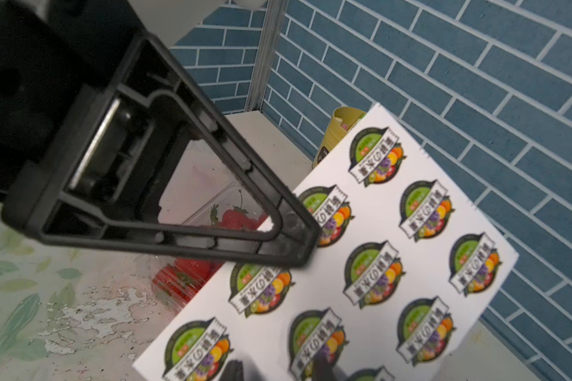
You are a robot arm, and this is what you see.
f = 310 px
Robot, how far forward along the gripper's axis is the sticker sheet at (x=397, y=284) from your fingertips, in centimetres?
2.1 centimetres.
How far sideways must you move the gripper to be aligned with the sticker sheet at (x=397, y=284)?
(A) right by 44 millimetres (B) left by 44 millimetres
A
